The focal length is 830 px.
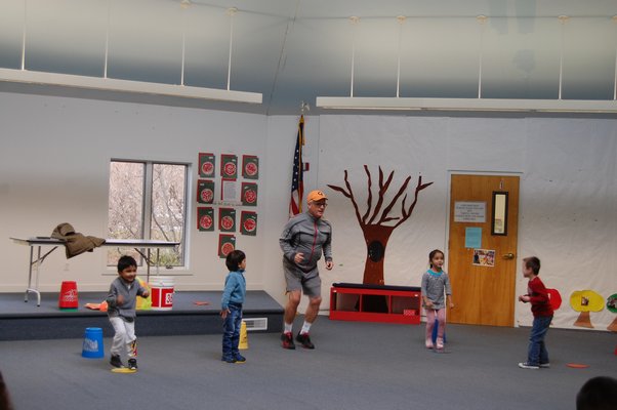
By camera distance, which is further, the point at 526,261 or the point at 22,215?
the point at 22,215

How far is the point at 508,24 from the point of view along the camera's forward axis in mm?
8812

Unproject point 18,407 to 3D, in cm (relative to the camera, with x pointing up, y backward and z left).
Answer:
(-135, -552, 194)

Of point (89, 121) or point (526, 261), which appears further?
point (89, 121)

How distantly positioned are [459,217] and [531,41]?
2.65 m

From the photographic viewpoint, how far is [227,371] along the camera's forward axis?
7.05 metres

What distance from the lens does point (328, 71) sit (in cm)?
1033

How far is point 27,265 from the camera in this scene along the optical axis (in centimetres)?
1006

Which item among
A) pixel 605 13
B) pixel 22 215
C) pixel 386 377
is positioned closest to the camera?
pixel 386 377

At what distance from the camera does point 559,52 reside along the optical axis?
938cm

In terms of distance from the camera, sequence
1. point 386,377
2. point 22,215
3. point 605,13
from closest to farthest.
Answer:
point 386,377, point 605,13, point 22,215

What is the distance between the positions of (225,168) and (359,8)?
3331 mm

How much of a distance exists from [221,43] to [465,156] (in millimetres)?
3534

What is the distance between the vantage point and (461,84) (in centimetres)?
1046

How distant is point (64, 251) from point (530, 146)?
20.1 ft

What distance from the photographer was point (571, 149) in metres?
10.7

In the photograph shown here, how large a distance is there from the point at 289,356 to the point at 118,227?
3.92 meters

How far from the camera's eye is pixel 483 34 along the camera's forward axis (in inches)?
359

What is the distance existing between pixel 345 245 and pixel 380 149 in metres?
1.37

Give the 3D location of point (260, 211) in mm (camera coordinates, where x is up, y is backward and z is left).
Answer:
(-92, -11398, 658)

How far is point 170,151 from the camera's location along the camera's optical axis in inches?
430

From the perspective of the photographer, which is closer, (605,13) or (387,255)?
(605,13)

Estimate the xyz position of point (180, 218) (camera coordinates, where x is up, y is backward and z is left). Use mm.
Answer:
(-188, -11211, 1733)
